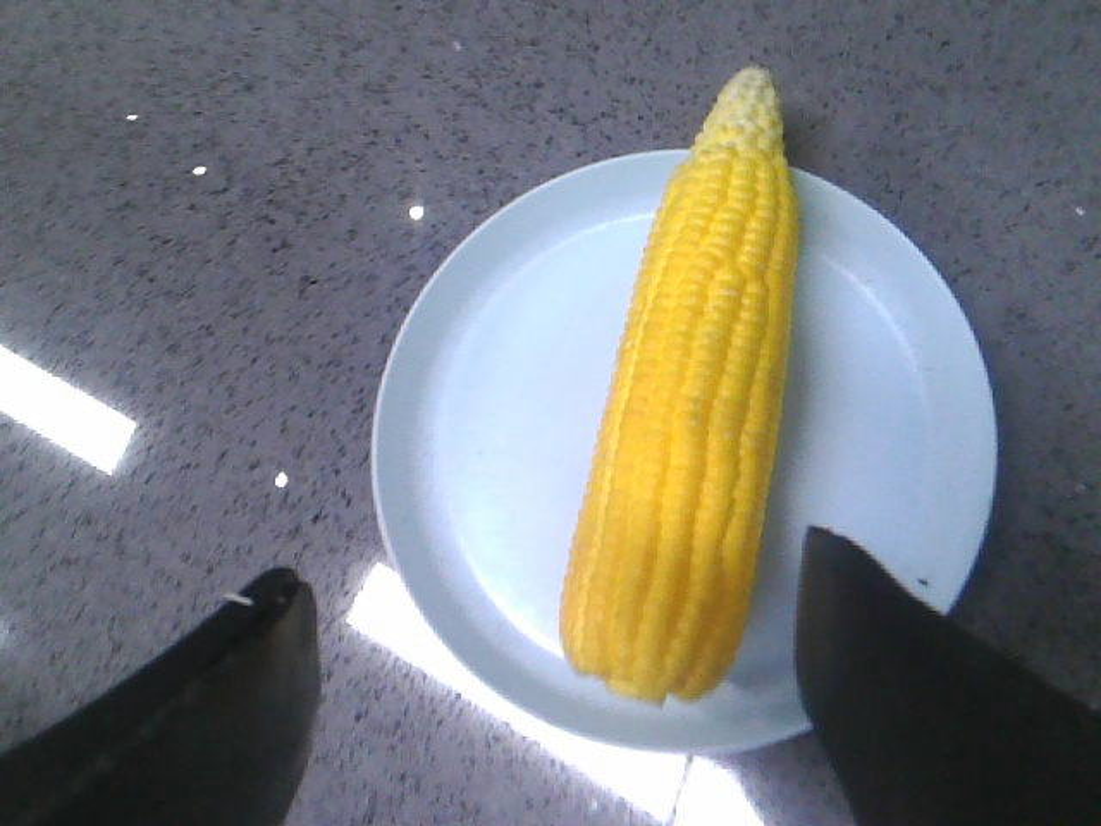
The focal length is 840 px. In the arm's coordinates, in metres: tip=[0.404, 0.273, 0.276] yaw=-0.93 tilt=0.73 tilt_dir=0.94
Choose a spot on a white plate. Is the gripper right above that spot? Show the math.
White plate: pixel (499, 370)
Going straight down, the gripper lands at: (675, 649)
Offset right in the picture ≈ -0.059 m
Offset up in the picture ≈ 0.094 m
Picture right, in the arm's axes = (cos(yaw), sin(yaw)) = (cos(-0.93), sin(-0.93)) = (0.598, -0.802)
Picture up, in the arm's axes = (-sin(yaw), cos(yaw)) = (0.802, 0.598)
Move = offset right × picture right + offset up × picture up = -0.059 × (0.598, -0.802) + 0.094 × (0.802, 0.598) = (0.040, 0.104) m
Goal = tip + move = (0.404, 0.273) + (0.040, 0.104) = (0.444, 0.377) m
Distance to move = √(0.040² + 0.104²) = 0.111 m
Lined up (within 0.02 m)? 0.111 ≥ 0.02, so no
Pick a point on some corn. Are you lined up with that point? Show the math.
Corn: pixel (666, 541)
Going straight down, the gripper lands at: (675, 649)
Offset right in the picture ≈ 0.000 m
Offset up in the picture ≈ 0.027 m
Picture right, in the arm's axes = (cos(yaw), sin(yaw)) = (cos(-0.93), sin(-0.93)) = (0.598, -0.802)
Picture up, in the arm's axes = (-sin(yaw), cos(yaw)) = (0.802, 0.598)
Move = offset right × picture right + offset up × picture up = 0.000 × (0.598, -0.802) + 0.027 × (0.802, 0.598) = (0.022, 0.016) m
Goal = tip + move = (0.404, 0.273) + (0.022, 0.016) = (0.426, 0.289) m
Distance to move = √(0.022² + 0.016²) = 0.027 m
Lined up (within 0.02 m)? 0.027 ≥ 0.02, so no
